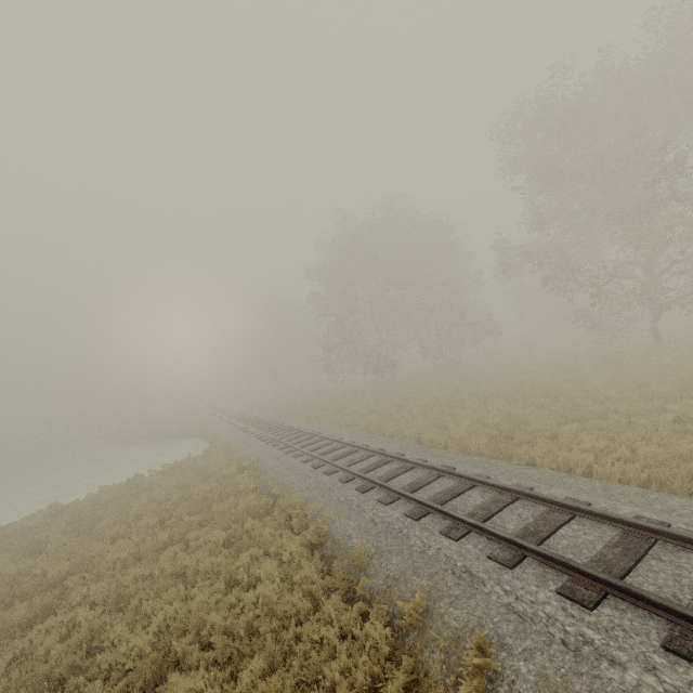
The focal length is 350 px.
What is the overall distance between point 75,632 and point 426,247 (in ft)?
111

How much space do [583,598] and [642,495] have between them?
3.59m

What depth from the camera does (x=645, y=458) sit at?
8.60 m

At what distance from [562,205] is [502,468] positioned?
1693cm

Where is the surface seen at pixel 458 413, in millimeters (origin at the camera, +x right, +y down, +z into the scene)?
(5701, 3387, 17625)

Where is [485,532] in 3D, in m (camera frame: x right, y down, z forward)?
(2.67, 3.57, 6.66)

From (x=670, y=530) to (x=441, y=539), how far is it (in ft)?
12.0

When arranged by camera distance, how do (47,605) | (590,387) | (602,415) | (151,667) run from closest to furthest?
1. (151,667)
2. (47,605)
3. (602,415)
4. (590,387)

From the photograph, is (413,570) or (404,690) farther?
(413,570)

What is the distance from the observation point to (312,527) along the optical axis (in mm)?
8727

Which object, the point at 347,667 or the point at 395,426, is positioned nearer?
the point at 347,667

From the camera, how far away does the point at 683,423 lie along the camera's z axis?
10.5 m

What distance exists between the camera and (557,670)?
13.6ft

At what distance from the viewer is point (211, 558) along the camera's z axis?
28.4 ft

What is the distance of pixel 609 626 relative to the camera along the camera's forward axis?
4348mm

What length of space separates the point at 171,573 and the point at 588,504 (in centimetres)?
1016

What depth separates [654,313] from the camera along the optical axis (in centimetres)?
2008

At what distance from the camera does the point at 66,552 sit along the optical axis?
1182 cm

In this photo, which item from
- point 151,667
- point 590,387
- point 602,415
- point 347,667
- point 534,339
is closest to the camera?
point 347,667

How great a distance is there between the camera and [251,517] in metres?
11.2

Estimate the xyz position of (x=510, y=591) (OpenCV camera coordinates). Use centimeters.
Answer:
(252, 377, 532)

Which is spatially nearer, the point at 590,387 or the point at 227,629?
the point at 227,629
